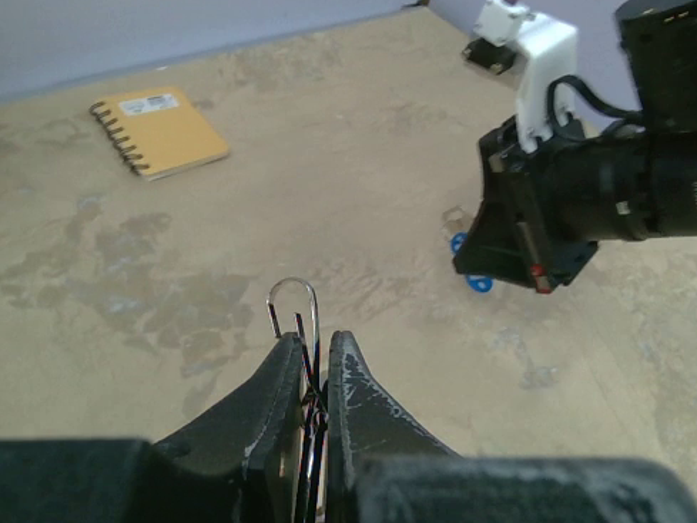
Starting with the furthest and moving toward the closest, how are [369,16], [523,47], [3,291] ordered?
[369,16] → [3,291] → [523,47]

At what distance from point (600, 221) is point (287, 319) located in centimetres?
21.7

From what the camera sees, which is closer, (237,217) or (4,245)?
(4,245)

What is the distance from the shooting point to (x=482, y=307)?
446 mm

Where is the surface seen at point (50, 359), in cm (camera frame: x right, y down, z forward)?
(-18.4, 6.1, 34.2)

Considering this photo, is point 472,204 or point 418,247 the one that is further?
point 472,204

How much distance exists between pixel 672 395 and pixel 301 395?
42.5 cm

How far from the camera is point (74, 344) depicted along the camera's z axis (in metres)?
0.35

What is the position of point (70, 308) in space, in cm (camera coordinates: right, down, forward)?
(-18.4, 3.1, 36.6)

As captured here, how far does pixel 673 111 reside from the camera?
23.7 cm

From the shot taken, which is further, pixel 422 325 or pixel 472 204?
pixel 472 204

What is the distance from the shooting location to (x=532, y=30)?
0.28 meters

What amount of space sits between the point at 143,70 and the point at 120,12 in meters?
0.06

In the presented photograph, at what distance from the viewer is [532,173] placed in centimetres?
30.0

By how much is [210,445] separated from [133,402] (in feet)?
0.95

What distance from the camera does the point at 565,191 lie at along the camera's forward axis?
30.0cm

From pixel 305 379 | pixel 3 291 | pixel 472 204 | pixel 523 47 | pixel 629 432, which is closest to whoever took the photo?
pixel 305 379

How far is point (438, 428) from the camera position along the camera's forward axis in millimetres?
371

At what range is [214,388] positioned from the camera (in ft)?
1.16

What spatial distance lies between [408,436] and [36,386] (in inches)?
12.62

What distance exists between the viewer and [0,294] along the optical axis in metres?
0.36

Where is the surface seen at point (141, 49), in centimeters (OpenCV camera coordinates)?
(-21.4, -22.0, 56.8)

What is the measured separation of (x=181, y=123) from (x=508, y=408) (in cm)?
36.0
